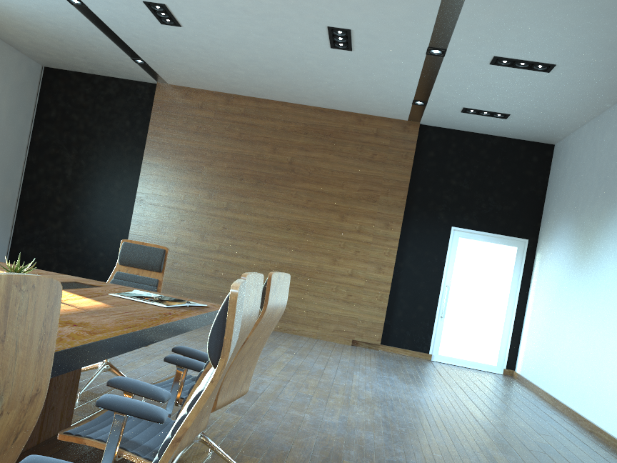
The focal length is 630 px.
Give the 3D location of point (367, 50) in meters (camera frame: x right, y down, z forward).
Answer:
(0.68, -2.08, 7.35)

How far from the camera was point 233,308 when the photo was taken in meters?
1.47

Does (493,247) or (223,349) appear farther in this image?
(493,247)

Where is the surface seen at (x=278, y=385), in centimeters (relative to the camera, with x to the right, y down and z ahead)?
(-29, 146, 594)

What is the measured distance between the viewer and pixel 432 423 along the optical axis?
18.2 feet

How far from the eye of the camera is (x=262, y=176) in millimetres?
10410

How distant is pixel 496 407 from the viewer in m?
6.93

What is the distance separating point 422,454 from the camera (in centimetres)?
447

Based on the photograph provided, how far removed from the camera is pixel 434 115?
9652 millimetres

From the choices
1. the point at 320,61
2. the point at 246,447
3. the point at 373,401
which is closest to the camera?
the point at 246,447

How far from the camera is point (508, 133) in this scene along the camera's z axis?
32.7 ft

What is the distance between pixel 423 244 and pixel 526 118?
248 centimetres

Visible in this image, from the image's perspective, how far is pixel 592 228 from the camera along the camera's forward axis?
768 centimetres

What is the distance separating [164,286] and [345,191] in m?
3.38

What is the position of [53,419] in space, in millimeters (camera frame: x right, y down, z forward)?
(-1395, 1024, 3399)

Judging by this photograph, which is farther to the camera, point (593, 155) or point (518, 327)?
point (518, 327)

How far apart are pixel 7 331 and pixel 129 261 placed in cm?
424

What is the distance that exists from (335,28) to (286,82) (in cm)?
252

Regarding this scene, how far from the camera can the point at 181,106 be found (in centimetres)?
1060

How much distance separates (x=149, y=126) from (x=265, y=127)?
1.97 meters

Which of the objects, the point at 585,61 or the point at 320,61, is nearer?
the point at 585,61

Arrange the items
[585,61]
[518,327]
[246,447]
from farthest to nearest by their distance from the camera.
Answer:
[518,327], [585,61], [246,447]

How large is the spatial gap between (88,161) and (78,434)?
9218 mm
